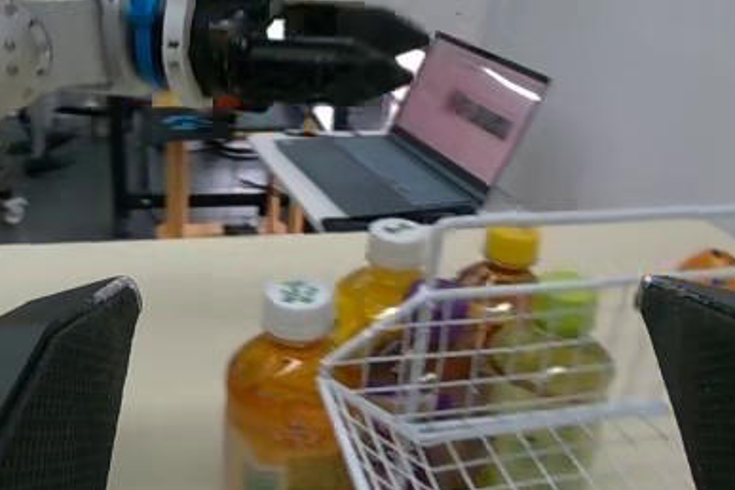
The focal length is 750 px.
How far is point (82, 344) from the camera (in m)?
0.080
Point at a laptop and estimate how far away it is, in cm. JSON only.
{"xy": [468, 113], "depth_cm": 124.8}
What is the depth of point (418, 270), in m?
0.374
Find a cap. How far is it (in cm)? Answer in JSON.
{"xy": [299, 308], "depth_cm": 32.2}
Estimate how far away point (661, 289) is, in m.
0.100
